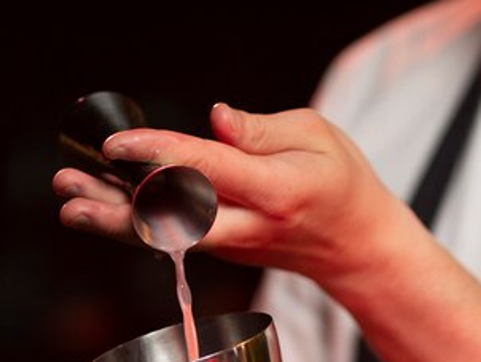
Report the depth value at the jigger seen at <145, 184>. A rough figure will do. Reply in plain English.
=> 1158 millimetres or so.
